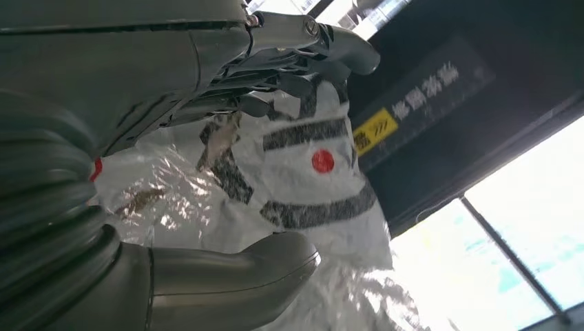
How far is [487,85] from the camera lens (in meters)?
0.223

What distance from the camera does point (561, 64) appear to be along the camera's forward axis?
0.681 feet

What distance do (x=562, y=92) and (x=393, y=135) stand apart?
11.8cm

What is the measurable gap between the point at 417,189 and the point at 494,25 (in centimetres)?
13.5

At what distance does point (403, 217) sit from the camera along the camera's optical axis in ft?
0.833

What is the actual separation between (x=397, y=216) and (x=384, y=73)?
0.400 ft

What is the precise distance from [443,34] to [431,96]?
0.048 meters

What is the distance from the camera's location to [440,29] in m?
0.230

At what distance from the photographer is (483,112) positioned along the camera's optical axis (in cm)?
22.6

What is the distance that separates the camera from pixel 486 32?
0.220 m

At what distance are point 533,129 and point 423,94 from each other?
82mm

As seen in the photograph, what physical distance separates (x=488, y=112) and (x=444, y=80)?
0.041m

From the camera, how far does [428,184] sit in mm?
245

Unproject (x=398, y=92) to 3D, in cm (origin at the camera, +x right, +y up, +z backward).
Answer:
(8.6, 6.3, -24.4)

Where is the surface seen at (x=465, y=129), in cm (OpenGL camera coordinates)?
(13.4, 3.0, -23.2)

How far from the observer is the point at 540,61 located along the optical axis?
0.211 meters

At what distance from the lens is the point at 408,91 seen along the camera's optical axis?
0.242 meters

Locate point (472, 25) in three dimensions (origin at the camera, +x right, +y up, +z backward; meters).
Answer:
(0.135, 0.108, -0.223)
